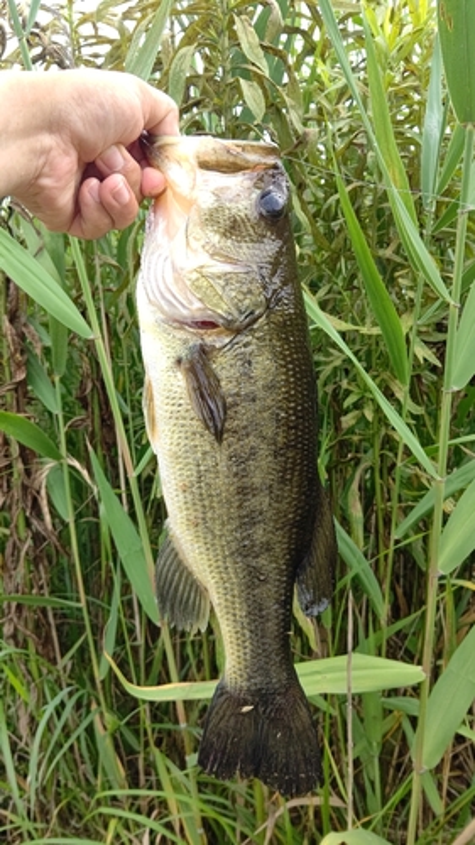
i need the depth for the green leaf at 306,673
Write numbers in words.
seven hundred forty millimetres
